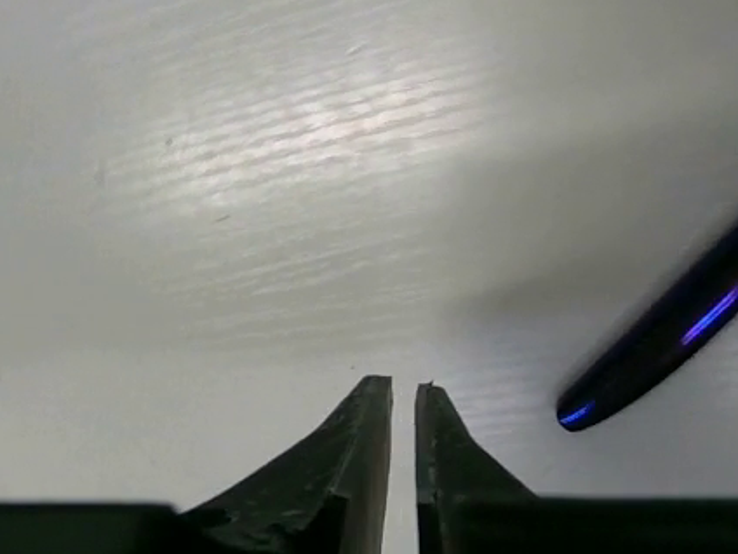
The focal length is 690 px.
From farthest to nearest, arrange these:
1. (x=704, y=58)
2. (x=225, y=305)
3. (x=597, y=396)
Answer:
(x=225, y=305) > (x=597, y=396) > (x=704, y=58)

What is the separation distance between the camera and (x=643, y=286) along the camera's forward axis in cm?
17.2

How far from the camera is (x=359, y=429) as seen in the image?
0.115 m

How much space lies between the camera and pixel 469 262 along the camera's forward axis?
7.13 inches

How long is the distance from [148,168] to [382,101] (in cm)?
6.8

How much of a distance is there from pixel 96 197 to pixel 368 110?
0.082m

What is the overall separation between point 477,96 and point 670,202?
55 mm

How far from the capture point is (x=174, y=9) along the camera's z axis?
18.1cm

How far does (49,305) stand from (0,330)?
2.0 cm

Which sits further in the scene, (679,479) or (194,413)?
(194,413)

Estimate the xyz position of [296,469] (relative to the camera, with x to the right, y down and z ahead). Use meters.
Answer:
(-0.010, 0.026, 0.093)

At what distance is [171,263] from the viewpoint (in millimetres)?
201

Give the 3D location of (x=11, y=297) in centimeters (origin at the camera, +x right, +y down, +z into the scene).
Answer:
(-10.8, 0.6, 21.5)

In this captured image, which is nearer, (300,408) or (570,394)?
(570,394)

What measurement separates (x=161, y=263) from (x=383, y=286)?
65 millimetres

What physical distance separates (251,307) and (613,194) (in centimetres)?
10.3

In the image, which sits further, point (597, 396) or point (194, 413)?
point (194, 413)

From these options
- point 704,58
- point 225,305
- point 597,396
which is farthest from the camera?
point 225,305

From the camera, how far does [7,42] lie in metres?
0.194

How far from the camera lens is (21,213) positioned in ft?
0.678

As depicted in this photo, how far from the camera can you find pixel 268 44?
178 millimetres

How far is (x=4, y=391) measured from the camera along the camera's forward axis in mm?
225

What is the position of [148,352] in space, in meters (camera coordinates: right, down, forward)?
(-0.066, 0.023, 0.210)
